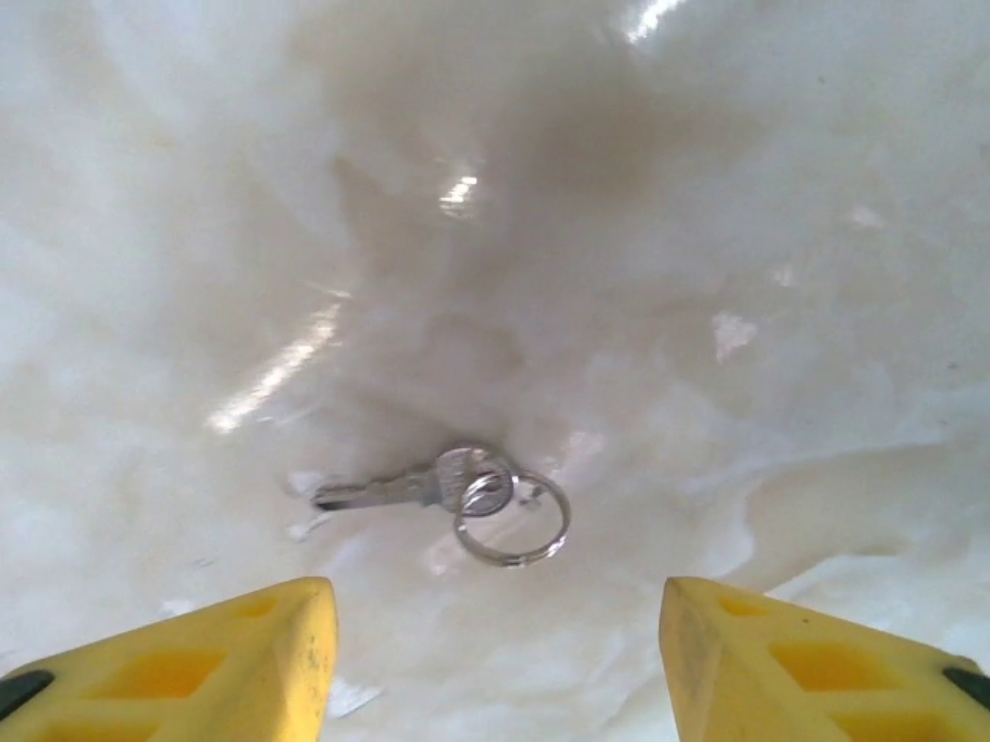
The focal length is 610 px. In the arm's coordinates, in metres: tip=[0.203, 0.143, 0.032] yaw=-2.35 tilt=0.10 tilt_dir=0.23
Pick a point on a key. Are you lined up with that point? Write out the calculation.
Key: pixel (406, 486)
Going straight down, the gripper lands at: (509, 506)
Error right in the image ≈ -0.019 m
Error up in the image ≈ 0.004 m
Image right, in the arm's axes = (cos(yaw), sin(yaw)) = (cos(-2.35), sin(-2.35)) = (-0.703, -0.711)
Image up, in the arm's axes = (-sin(yaw), cos(yaw)) = (0.711, -0.703)
Move = error right × image right + error up × image up = -0.019 × (-0.703, -0.711) + 0.004 × (0.711, -0.703) = (0.016, 0.011) m
New position = tip + move = (0.203, 0.143) + (0.016, 0.011) = (0.219, 0.154) m
Distance to move = √(0.016² + 0.011²) = 0.019 m
Lined up (within 0.02 m)? 0.019 < 0.02, so yes
